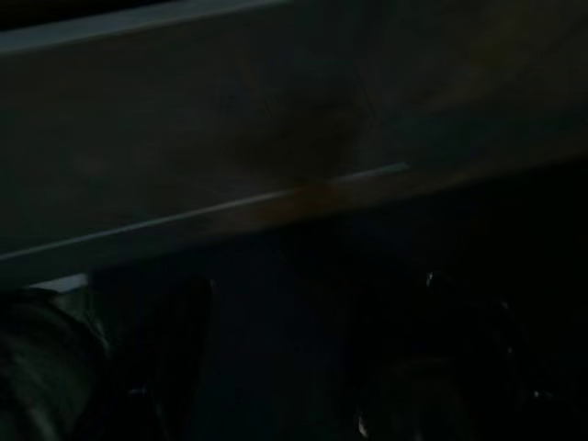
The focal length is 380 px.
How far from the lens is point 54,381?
536 mm

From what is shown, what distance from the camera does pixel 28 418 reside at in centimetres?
49.0

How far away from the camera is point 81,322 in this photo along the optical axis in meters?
0.642

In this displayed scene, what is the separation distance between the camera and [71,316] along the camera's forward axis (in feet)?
2.074

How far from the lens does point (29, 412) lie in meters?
0.495
